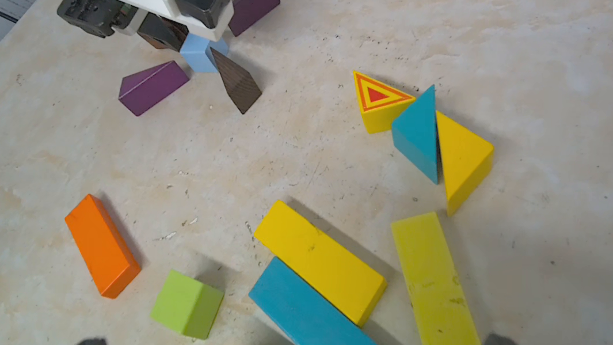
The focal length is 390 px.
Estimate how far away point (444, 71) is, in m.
0.292
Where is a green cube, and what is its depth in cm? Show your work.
Location: (187, 304)
Opposite edges: (159, 294), (214, 318)
Size in pixels = sqrt((214 - 159)**2 + (318 - 294)**2) = 60 px
True size ~ 3.8 cm
Distance = focal length * true size / size in pixels = 390 * 3.8 / 60 = 24.7 cm
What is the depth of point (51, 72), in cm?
47.3
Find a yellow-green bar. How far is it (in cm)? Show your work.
Location: (444, 321)
Opposite edges: (414, 313), (465, 299)
Size in pixels = sqrt((465 - 414)**2 + (313 - 299)**2) = 53 px
True size ~ 2.8 cm
Distance = focal length * true size / size in pixels = 390 * 2.8 / 53 = 20.6 cm
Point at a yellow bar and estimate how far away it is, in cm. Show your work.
Location: (348, 283)
Opposite edges: (267, 214), (374, 305)
Size in pixels = sqrt((374 - 267)**2 + (305 - 214)**2) = 140 px
True size ~ 8.7 cm
Distance = focal length * true size / size in pixels = 390 * 8.7 / 140 = 24.2 cm
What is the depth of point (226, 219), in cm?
29.2
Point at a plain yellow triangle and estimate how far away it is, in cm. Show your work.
Location: (463, 148)
Opposite edges: (441, 164), (492, 158)
Size in pixels = sqrt((492 - 441)**2 + (164 - 158)**2) = 51 px
True size ~ 2.9 cm
Distance = focal length * true size / size in pixels = 390 * 2.9 / 51 = 22.2 cm
